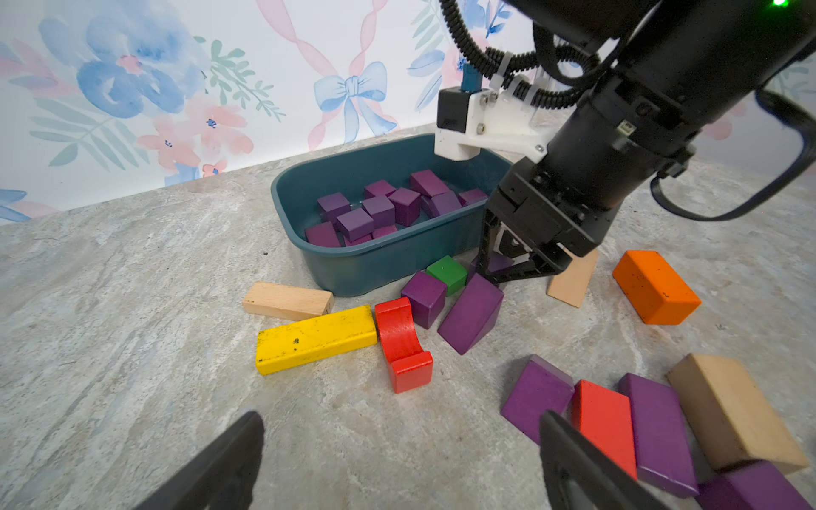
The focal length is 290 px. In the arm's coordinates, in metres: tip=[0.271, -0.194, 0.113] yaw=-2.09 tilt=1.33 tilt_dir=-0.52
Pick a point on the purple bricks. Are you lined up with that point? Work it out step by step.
Purple bricks: pixel (379, 207)
Where the gripper would land, going straight down: (407, 500)
Error right in the image ≈ -0.026 m
Error up in the image ≈ 0.233 m
Image right, in the arm's axes = (cos(yaw), sin(yaw)) = (cos(-2.09), sin(-2.09)) = (-0.496, -0.868)
Image up, in the arm's axes = (-sin(yaw), cos(yaw)) = (0.868, -0.496)
Move = error right × image right + error up × image up = -0.026 × (-0.496, -0.868) + 0.233 × (0.868, -0.496) = (0.215, -0.093) m
Target = tip + move = (0.271, -0.194) + (0.215, -0.093) = (0.486, -0.287) m
Length of the move = √(0.215² + (-0.093)²) = 0.234 m
Lined up (within 0.02 m)? 0.234 ≥ 0.02, so no
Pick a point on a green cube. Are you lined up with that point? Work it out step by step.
Green cube: pixel (449, 273)
Where the gripper would land, going straight down: (407, 500)
Error right in the image ≈ 0.043 m
Error up in the image ≈ 0.155 m
Image right, in the arm's axes = (cos(yaw), sin(yaw)) = (cos(-2.09), sin(-2.09)) = (-0.496, -0.868)
Image up, in the arm's axes = (-sin(yaw), cos(yaw)) = (0.868, -0.496)
Move = error right × image right + error up × image up = 0.043 × (-0.496, -0.868) + 0.155 × (0.868, -0.496) = (0.113, -0.114) m
Target = tip + move = (0.271, -0.194) + (0.113, -0.114) = (0.384, -0.308) m
Length of the move = √(0.113² + (-0.114)²) = 0.161 m
Lined up (within 0.02 m)? 0.161 ≥ 0.02, so no
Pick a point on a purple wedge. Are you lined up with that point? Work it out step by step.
Purple wedge: pixel (470, 314)
Where the gripper would land, going straight down: (407, 500)
Error right in the image ≈ 0.053 m
Error up in the image ≈ 0.105 m
Image right, in the arm's axes = (cos(yaw), sin(yaw)) = (cos(-2.09), sin(-2.09)) = (-0.496, -0.868)
Image up, in the arm's axes = (-sin(yaw), cos(yaw)) = (0.868, -0.496)
Move = error right × image right + error up × image up = 0.053 × (-0.496, -0.868) + 0.105 × (0.868, -0.496) = (0.065, -0.098) m
Target = tip + move = (0.271, -0.194) + (0.065, -0.098) = (0.336, -0.292) m
Length of the move = √(0.065² + (-0.098)²) = 0.118 m
Lined up (within 0.02 m)? 0.118 ≥ 0.02, so no
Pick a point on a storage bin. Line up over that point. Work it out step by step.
Storage bin: pixel (354, 270)
Where the gripper would land, going straight down: (407, 500)
Error right in the image ≈ -0.040 m
Error up in the image ≈ 0.132 m
Image right, in the arm's axes = (cos(yaw), sin(yaw)) = (cos(-2.09), sin(-2.09)) = (-0.496, -0.868)
Image up, in the arm's axes = (-sin(yaw), cos(yaw)) = (0.868, -0.496)
Move = error right × image right + error up × image up = -0.040 × (-0.496, -0.868) + 0.132 × (0.868, -0.496) = (0.134, -0.031) m
Target = tip + move = (0.271, -0.194) + (0.134, -0.031) = (0.405, -0.225) m
Length of the move = √(0.134² + (-0.031)²) = 0.138 m
Lined up to begin with (within 0.02 m)? 0.138 ≥ 0.02, so no
